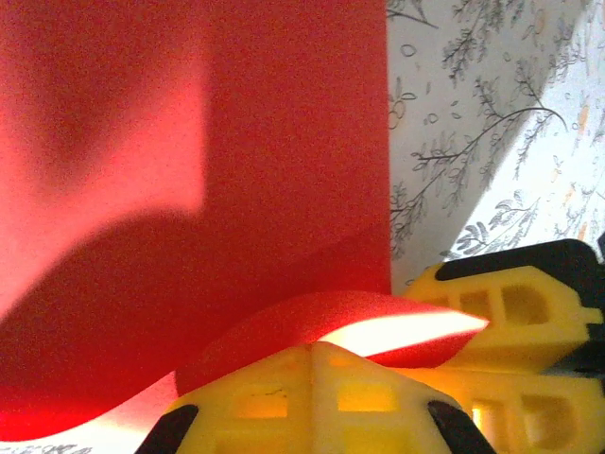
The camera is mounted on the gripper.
Question: i need the depth for the point at 181,193
Give it in cm. No need to be exact. Tell me briefly.
Answer: That's 7 cm.

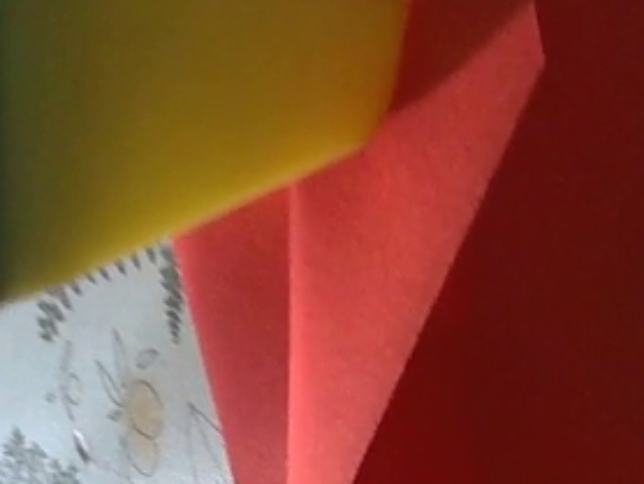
Question: i need the depth for the point at 445,427
Give it in cm. No need to be exact. Tell me briefly.
Answer: That's 10 cm.

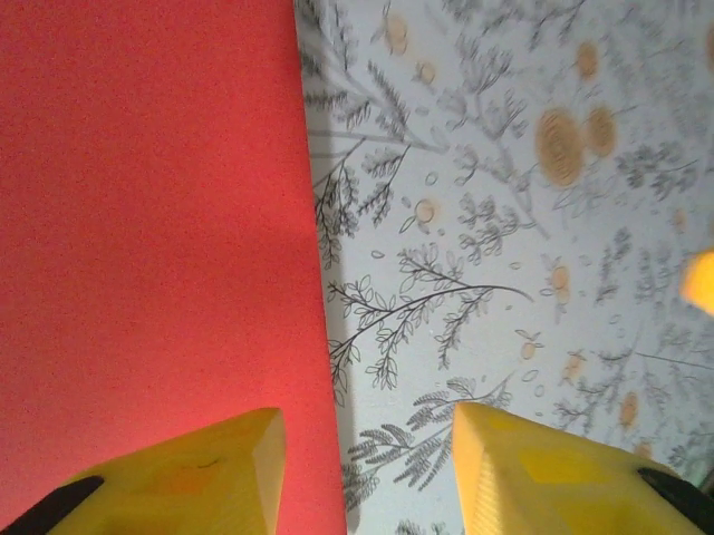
Question: i need the depth for the point at 315,124
Give it in cm. No need to be exact. Tell me briefly.
Answer: That's 15 cm.

